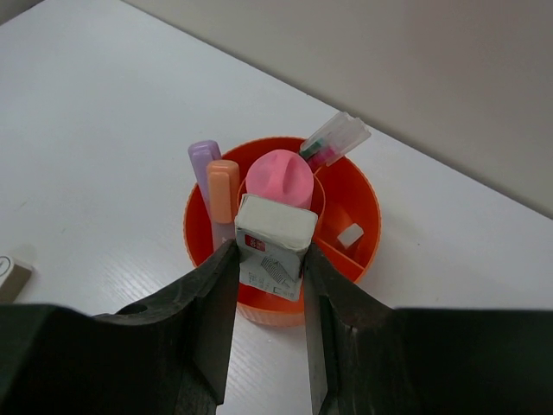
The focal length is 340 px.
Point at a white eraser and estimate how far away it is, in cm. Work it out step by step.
Position in the image: (352, 233)
Edge pixels: (341, 245), (360, 226)
Size in the image = √((360 − 341)² + (245 − 226)²) = 27 px
Real size ≈ 2.0 cm
Depth = focal length × real size ÷ size in the image = 340 × 2.0 ÷ 27 = 25.2 cm
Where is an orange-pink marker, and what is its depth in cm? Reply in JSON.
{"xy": [223, 172], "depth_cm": 23.5}
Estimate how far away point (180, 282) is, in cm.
9.7
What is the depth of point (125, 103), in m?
0.44
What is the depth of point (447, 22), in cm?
27.5
